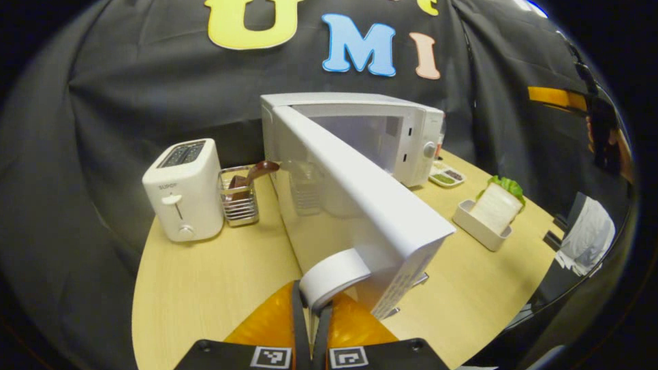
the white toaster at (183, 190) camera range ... 0.316 m
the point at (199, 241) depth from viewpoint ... 0.384 m
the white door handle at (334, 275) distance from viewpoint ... 0.109 m
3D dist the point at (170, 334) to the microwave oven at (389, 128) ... 0.712 m
